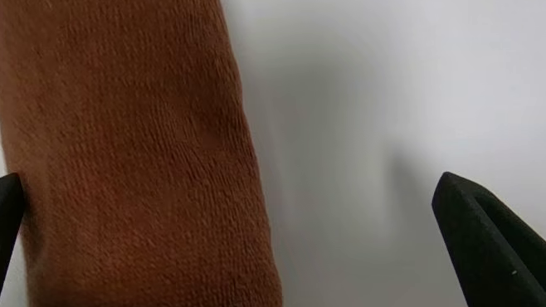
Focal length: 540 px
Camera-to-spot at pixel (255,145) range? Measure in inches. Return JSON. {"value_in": 7}
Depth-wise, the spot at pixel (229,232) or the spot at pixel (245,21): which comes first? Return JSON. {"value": "spot at pixel (229,232)"}
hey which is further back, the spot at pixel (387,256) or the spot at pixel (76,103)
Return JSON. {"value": "spot at pixel (387,256)"}
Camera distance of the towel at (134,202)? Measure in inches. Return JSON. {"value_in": 4}
